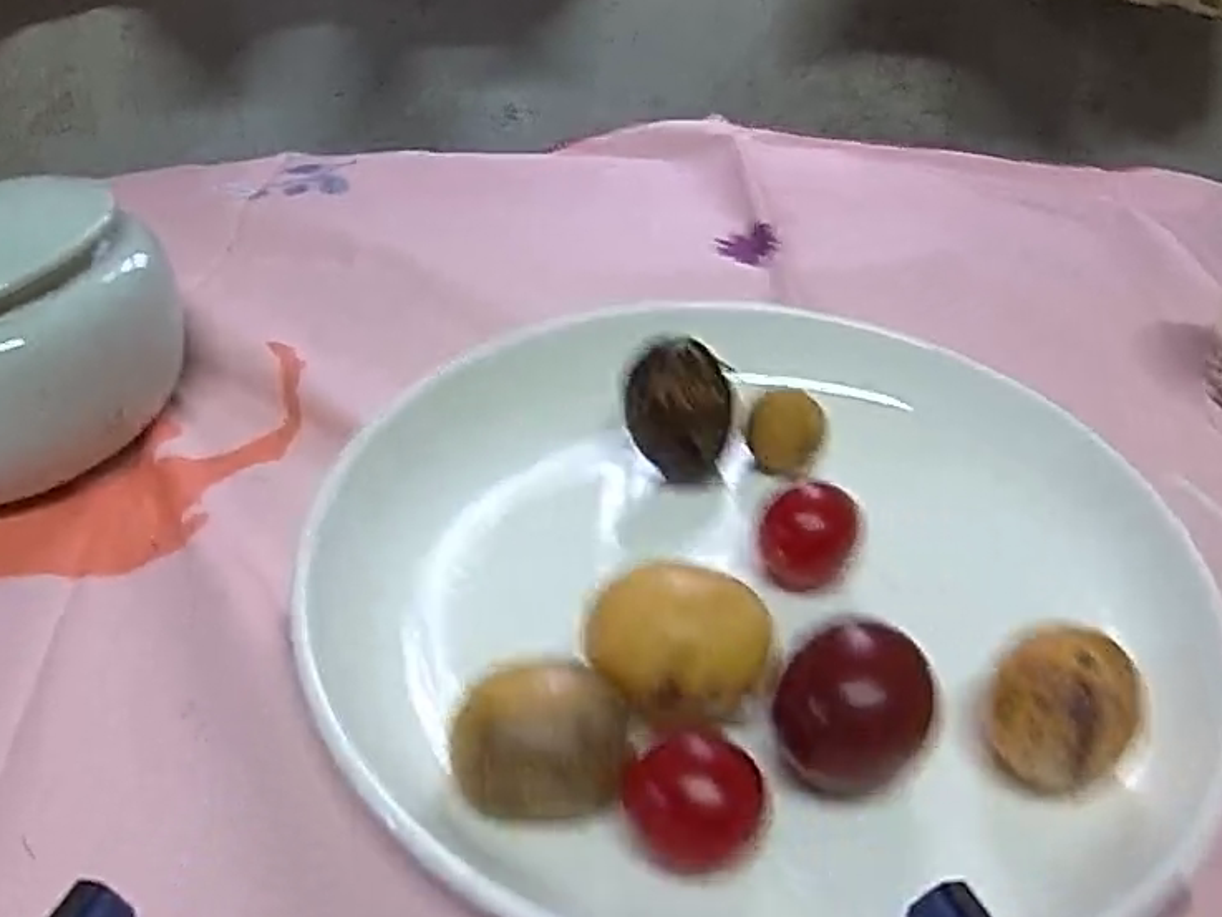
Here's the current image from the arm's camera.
Question: Suppose this picture is shown in a mirrored, selfie-style preview. Does the red tomato seen at (695, 793) appear on the left or right side of the white jar?
Answer: left

Question: If each had a box made to fit it snugly and you swapped their boxes, which would not fit in its new box, the red tomato seen at (695, 793) or the white jar?
Answer: the white jar

Question: If both sat the same distance from one lamp, which of the red tomato seen at (695, 793) or the white jar would cast the larger shadow?
Answer: the white jar

Question: Is the list [the white jar, the red tomato seen at (695, 793)] already sorted by image x from smallest to largest, with x growing rightward?
Answer: yes

